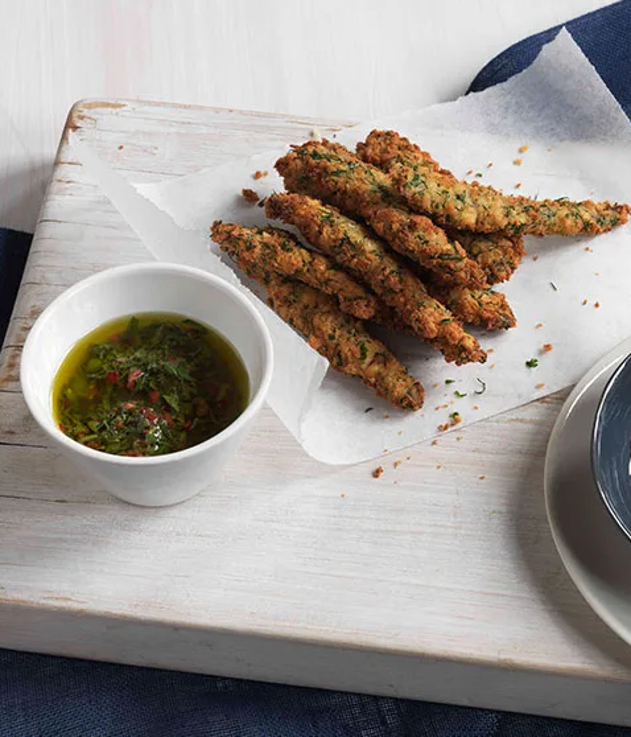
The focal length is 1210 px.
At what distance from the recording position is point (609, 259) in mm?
2235

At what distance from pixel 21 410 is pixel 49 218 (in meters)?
0.41

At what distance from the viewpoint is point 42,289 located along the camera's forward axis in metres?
2.12

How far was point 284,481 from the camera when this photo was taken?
194 cm

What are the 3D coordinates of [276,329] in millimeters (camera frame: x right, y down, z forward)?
(-65, -65, 2029)

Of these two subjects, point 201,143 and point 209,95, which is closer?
point 201,143

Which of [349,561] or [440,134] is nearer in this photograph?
[349,561]

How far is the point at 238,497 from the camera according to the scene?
6.28 ft

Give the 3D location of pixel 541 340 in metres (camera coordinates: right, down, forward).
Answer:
(0.40, -0.05, 2.13)

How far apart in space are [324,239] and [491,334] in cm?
34

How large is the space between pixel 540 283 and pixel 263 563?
0.76 m

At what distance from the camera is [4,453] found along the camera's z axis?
1.94m

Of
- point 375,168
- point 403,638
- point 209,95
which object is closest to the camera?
point 403,638

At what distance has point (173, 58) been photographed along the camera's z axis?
2.88 metres

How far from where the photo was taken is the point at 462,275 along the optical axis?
2.05 meters

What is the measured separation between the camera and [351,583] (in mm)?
1844

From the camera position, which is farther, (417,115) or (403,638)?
(417,115)

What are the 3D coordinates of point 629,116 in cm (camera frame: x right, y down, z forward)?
(68, -55, 265)

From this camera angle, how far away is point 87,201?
7.33 feet

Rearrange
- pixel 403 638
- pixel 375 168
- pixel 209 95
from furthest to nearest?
pixel 209 95 → pixel 375 168 → pixel 403 638

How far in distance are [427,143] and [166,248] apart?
1.85 ft

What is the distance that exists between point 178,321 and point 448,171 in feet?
2.04

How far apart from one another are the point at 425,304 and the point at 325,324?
0.17 metres
